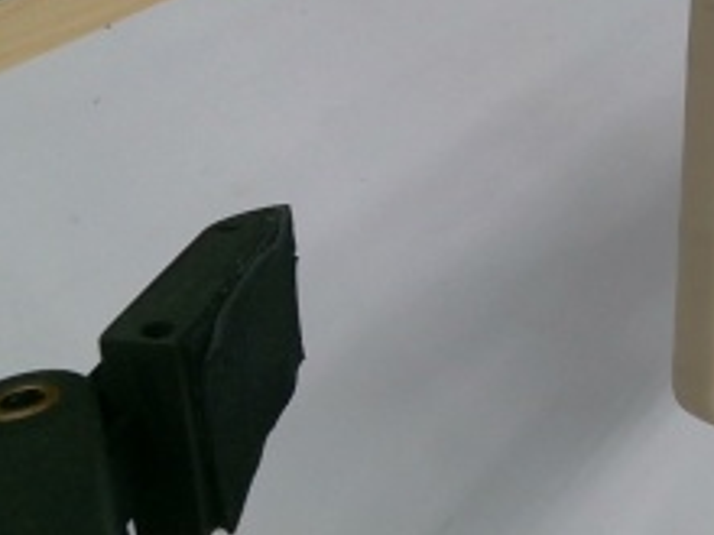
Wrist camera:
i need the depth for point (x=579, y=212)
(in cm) 28.5 centimetres
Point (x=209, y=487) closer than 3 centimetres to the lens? No
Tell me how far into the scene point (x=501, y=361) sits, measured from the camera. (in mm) 245 millimetres
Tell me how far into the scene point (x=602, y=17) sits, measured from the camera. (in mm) 374 millimetres
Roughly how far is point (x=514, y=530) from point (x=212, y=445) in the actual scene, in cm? 15.8 centimetres
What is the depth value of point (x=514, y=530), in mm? 209 millimetres
